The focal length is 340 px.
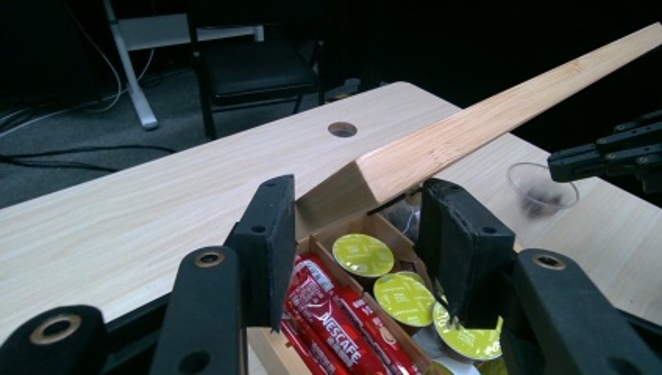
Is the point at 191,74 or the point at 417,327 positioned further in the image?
the point at 191,74

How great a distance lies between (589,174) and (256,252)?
0.351m

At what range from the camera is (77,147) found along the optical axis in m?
1.542

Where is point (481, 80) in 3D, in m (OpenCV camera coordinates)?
(0.532, -0.371, 1.175)

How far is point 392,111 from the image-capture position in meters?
0.641

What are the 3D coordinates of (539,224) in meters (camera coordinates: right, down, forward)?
(0.273, 0.049, 0.436)

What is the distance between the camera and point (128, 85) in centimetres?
190.2

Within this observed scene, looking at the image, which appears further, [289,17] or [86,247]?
[289,17]

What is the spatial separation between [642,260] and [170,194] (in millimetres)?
587

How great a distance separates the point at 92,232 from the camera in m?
0.381

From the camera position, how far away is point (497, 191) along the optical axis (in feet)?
1.593

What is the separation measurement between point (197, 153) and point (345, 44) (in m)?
1.535

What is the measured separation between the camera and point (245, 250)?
7.4 cm

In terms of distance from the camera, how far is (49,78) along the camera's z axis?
1494 mm

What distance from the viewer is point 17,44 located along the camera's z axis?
136.3cm

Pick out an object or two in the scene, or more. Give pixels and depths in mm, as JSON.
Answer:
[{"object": "cup", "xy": [540, 188], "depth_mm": 379}]

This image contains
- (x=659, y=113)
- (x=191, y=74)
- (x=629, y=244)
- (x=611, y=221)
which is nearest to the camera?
(x=659, y=113)

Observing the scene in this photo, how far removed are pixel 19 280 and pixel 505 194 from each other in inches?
22.92
